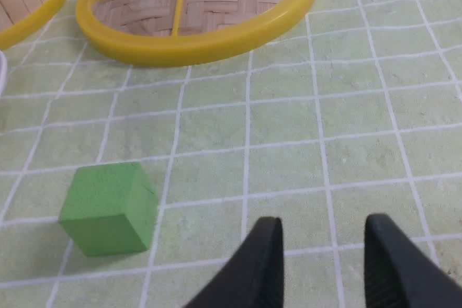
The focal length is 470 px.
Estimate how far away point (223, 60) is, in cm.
37.9
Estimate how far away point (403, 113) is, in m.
0.314
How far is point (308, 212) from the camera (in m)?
0.264
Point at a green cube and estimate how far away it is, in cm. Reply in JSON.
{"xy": [109, 208], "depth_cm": 23.5}
